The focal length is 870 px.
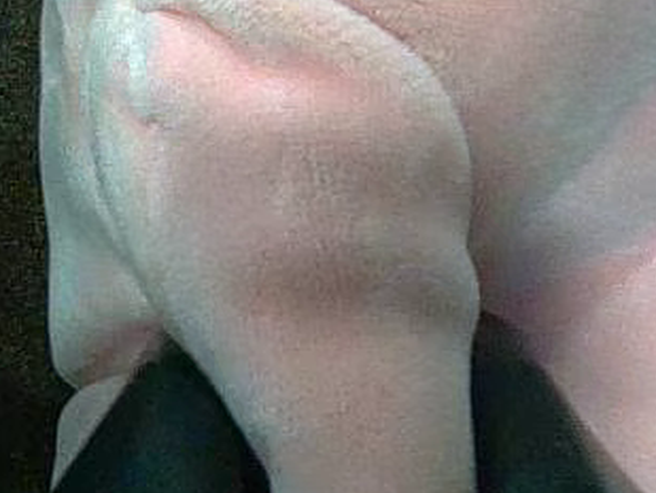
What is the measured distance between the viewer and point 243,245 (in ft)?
0.211

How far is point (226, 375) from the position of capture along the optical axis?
0.216 feet

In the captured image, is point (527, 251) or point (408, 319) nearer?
point (408, 319)

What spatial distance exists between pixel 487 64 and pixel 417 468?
3.3 centimetres

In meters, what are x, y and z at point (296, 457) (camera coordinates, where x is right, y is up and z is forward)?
(-0.002, -0.016, 0.065)

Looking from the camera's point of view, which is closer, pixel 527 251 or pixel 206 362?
pixel 206 362

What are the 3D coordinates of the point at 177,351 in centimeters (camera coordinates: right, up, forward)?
(-1.3, -0.9, 7.2)

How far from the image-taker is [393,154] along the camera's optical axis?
6.6 cm

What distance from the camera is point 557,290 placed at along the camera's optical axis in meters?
0.099

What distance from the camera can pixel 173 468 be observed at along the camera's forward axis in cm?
6.3

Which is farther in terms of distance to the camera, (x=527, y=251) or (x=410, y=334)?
(x=527, y=251)

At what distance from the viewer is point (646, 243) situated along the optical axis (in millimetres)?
99

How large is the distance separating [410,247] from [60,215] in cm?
5.6

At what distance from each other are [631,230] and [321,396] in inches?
1.90

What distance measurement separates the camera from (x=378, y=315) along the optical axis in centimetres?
6.6

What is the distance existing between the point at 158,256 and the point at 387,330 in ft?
0.061

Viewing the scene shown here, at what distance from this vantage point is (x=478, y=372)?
0.074 meters

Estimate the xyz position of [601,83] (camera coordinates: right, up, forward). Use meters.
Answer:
(0.025, 0.015, 0.082)

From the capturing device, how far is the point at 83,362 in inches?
4.25
